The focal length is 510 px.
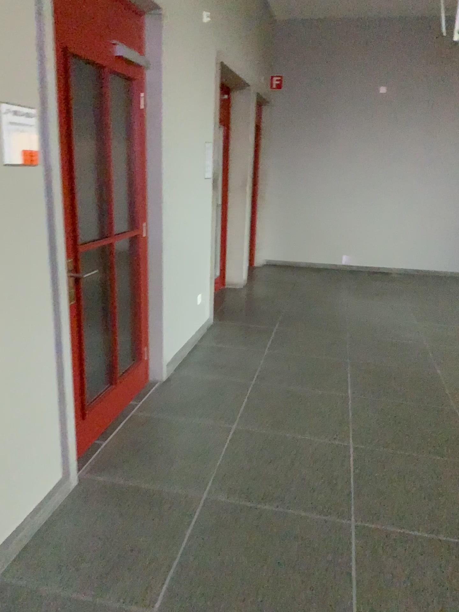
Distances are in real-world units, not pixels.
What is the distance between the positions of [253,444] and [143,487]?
70 centimetres

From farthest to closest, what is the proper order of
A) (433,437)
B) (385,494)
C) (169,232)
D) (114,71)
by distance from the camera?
(169,232)
(433,437)
(114,71)
(385,494)

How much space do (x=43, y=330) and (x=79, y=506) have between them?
2.73ft

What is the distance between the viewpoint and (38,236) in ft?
6.58

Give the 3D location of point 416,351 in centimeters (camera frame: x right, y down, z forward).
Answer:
(164, 46, 443)

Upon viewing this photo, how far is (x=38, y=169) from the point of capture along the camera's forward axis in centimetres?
197

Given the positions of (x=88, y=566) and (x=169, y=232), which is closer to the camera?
(x=88, y=566)

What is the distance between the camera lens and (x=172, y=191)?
369cm

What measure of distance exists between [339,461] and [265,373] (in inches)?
48.2

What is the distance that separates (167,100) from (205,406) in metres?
2.08

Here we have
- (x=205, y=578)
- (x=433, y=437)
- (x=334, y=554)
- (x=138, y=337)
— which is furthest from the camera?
(x=138, y=337)

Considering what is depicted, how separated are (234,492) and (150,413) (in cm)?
93

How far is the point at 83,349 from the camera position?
277cm

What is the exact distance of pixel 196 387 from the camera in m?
3.58

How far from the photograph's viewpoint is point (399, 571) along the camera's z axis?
78.7 inches

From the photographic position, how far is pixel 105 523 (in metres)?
2.19

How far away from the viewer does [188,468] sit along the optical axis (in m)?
2.61

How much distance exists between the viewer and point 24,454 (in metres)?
2.06

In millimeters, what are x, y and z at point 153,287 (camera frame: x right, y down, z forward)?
(-514, -84, 3443)

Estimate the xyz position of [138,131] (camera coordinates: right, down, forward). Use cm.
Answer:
(-55, -103, 310)

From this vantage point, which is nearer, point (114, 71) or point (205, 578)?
point (205, 578)

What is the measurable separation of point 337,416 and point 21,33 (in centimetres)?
264

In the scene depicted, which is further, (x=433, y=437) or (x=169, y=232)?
(x=169, y=232)
